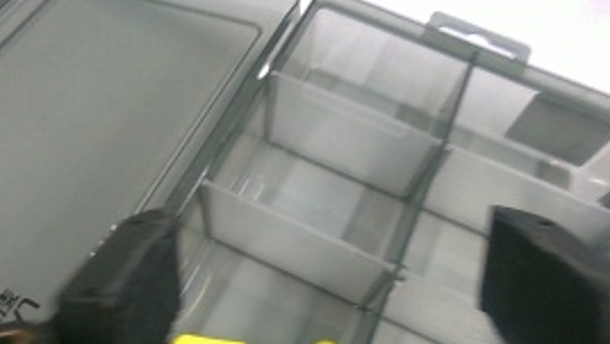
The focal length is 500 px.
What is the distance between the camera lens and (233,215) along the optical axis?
0.160 meters

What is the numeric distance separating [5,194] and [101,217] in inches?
1.54

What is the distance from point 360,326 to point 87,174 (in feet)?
0.397

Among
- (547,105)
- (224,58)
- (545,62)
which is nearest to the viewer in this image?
(547,105)

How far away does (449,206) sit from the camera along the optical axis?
191mm

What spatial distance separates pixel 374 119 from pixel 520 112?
72 mm

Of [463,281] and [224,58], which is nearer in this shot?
[463,281]

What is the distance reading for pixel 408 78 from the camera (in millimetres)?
215

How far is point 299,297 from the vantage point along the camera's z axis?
17.7cm

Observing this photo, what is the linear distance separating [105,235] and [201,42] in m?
0.099

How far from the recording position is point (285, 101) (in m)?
0.184

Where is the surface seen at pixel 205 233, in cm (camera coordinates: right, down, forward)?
(-3.7, 2.3, 18.1)

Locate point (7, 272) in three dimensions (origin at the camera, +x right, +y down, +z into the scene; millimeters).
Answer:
(-106, 36, 169)

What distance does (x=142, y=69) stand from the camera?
0.222 meters

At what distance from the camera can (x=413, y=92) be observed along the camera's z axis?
22.0cm

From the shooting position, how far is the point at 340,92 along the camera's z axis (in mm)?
228

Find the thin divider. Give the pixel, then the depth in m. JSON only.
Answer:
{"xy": [297, 238], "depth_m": 0.154}

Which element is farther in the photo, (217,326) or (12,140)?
(12,140)
